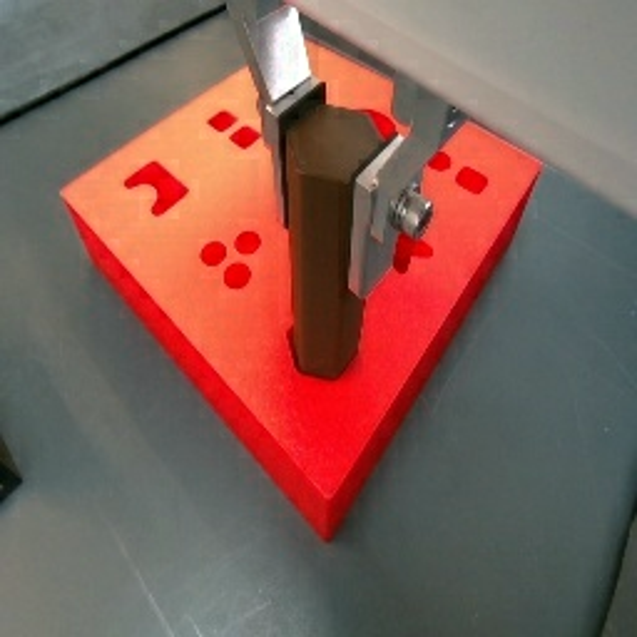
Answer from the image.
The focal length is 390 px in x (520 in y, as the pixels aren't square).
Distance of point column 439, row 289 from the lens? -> ~21.1 cm
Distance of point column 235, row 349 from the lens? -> ~19.2 cm
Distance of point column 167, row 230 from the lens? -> ~23.2 cm
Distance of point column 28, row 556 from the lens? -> ~19.3 cm
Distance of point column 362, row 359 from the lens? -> ~19.0 cm
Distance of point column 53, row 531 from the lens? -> ~19.9 cm
